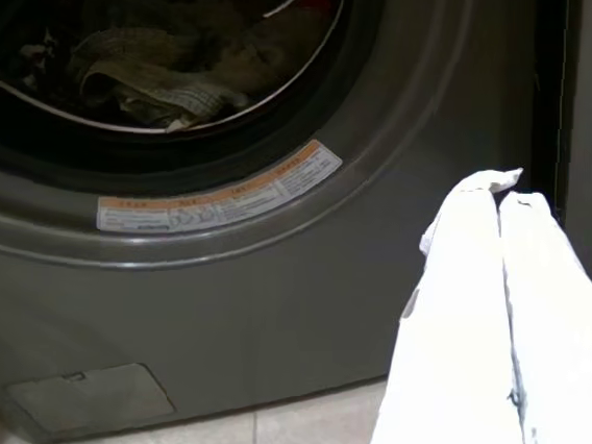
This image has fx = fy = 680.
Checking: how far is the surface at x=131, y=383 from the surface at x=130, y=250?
Roughly 20 cm in a straight line.
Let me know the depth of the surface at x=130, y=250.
Around 71 cm.
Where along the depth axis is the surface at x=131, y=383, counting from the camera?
I'd estimate 84 cm.
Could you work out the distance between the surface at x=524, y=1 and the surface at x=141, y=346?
Somewhere around 54 cm.
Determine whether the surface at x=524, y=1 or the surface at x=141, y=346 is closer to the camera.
The surface at x=524, y=1 is closest.
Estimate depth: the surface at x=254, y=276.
73 cm or so.
